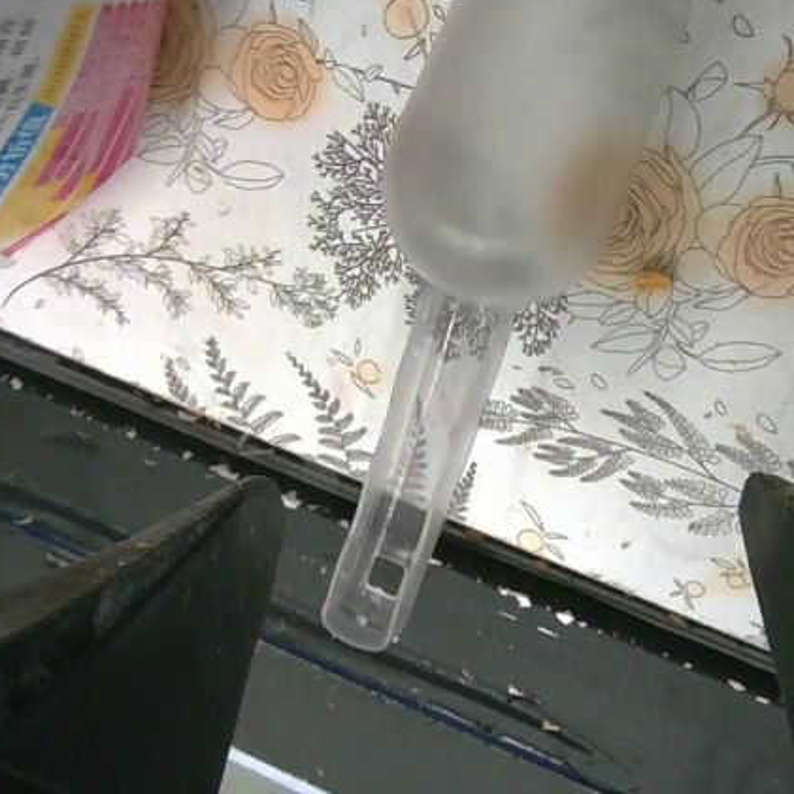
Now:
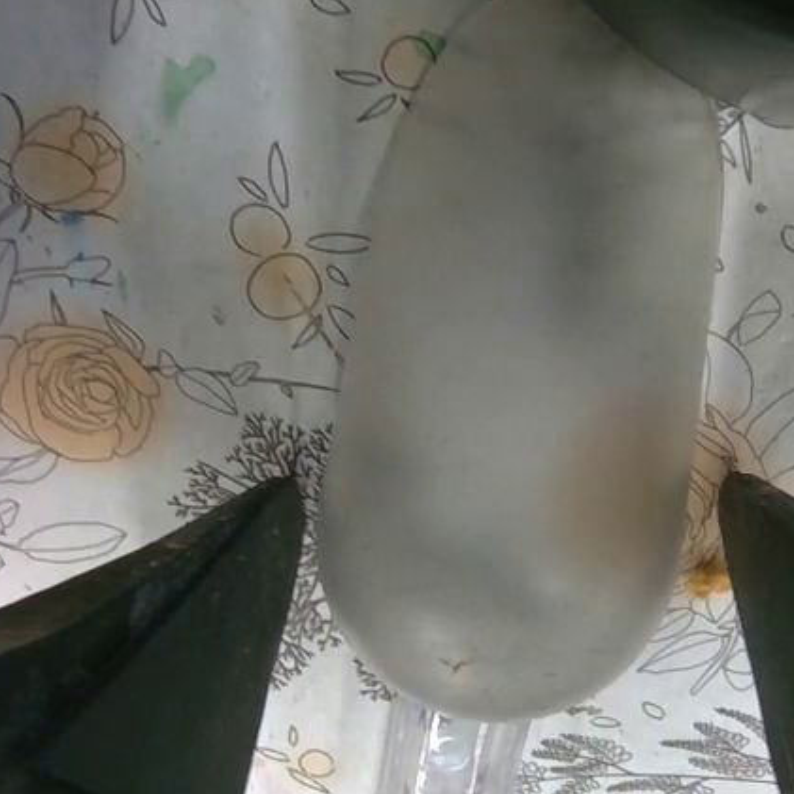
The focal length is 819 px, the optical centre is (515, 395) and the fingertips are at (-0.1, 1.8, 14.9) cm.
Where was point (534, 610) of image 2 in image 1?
[515, 235]
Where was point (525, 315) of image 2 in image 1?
[546, 49]
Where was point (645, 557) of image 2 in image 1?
[591, 228]
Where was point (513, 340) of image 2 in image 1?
[534, 63]
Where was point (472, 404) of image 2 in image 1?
[499, 100]
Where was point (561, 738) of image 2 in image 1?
[531, 389]
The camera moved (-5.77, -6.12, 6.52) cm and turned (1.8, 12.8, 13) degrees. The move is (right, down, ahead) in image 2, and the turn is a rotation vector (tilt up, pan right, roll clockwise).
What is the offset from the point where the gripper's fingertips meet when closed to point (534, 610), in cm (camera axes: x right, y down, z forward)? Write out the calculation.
Match in image 1: (515, 235)
Lens distortion: small
With the camera's turn undone = (515, 235) rotated by (-1.8, -12.8, -13) degrees = (297, 282)
Shift in y = 282 − 610 = -328 px
Pixels from centre = 282 − 395 = -113 px
Depth = (focal length × move down − pixels from centre × move ahead) ÷ shift = (819 × (-6.12) − (-113) × 6.52) ÷ (-328) = (-5012.28 − (-736.76)) ÷ (-328) = -4275.52 ÷ (-328) = 13.0 cm
Right of the camera = (x − centre x) × depth ÷ focal length = (534 − 515) × 13.0 ÷ 819 = 0.3 cm
Down from the camera = (y − centre y) × depth ÷ focal length = (610 − 395) × 13.0 ÷ 819 = 3.4 cm
Offset = (right, down, depth) − fingertips = (0.3, 3.4, 13.0) − (-0.1, 1.8, 14.9) = (0.4, 1.6, -1.9) cm
Between the fingers? yes
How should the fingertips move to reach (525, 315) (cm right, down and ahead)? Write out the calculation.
Match in image 1: (546, 49)
Lens distortion: small
With the camera's turn undone = (546, 49) rotated by (-1.8, -12.8, -13) degrees = (286, 93)
Shift in x = 286 − 525 = -239 px
Pixels from centre = 286 − 515 = -229 px
Depth = (focal length × move right − pixels from centre × move ahead) ÷ shift = (819 × (-5.77) − (-229) × 6.52) ÷ (-239) = (-4725.63 − (-1493.08)) ÷ (-239) = -3232.55 ÷ (-239) = 13.5 cm
Right of the camera = (x − centre x) × depth ÷ focal length = (525 − 515) × 13.5 ÷ 819 = 0.2 cm
Down from the camera = (y − centre y) × depth ÷ focal length = (315 − 395) × 13.5 ÷ 819 = -1.3 cm
Offset = (right, down, depth) − fingertips = (0.2, -1.3, 13.5) − (-0.1, 1.8, 14.9) = (0.3, -3.1, -1.4) cm
Between the fingers? no
